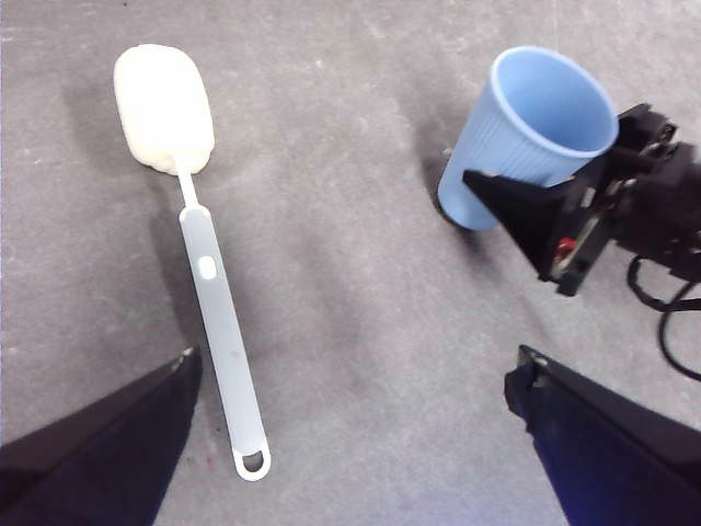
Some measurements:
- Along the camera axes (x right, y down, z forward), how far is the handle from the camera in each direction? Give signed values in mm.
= (-63, 96, 280)
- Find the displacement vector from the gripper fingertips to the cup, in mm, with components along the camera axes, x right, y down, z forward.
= (130, -129, 221)
